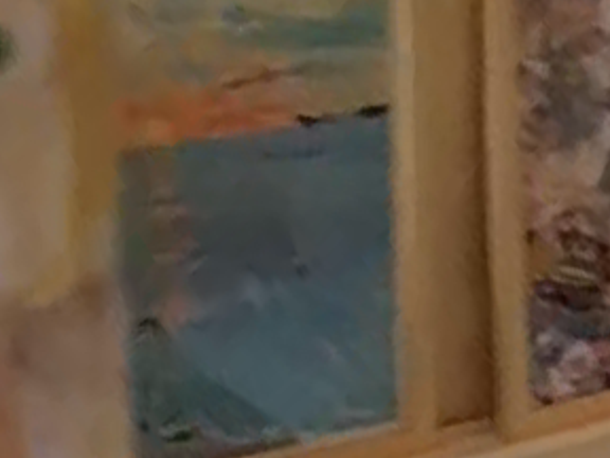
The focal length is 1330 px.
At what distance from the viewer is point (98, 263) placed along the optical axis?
57.0cm

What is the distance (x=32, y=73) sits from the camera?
1.660 feet

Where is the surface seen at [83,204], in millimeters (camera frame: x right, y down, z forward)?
(-91, -10, 546)

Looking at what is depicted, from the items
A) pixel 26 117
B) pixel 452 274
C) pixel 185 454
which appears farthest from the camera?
pixel 452 274

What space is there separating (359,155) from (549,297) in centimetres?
19.8

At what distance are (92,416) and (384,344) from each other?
445mm

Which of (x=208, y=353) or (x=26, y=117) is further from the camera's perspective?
(x=208, y=353)

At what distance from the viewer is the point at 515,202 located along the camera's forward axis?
1.020m

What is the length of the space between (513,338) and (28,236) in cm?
58.3

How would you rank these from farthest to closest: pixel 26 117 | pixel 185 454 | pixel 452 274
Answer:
1. pixel 452 274
2. pixel 185 454
3. pixel 26 117

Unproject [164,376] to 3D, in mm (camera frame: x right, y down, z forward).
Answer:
(-95, 100, 896)

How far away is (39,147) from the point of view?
521 millimetres

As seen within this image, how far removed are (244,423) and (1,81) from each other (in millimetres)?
498

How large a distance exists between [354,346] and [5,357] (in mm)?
474

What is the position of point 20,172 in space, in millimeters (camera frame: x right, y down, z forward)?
(-112, -22, 521)

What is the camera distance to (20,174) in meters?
0.521

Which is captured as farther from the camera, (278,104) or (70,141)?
(278,104)

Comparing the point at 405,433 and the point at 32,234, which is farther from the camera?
the point at 405,433

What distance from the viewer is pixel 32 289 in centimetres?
55.9

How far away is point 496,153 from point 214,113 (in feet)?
0.801

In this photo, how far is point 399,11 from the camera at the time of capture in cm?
95.0

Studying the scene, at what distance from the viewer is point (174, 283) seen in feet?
2.926

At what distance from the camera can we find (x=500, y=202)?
3.342 feet
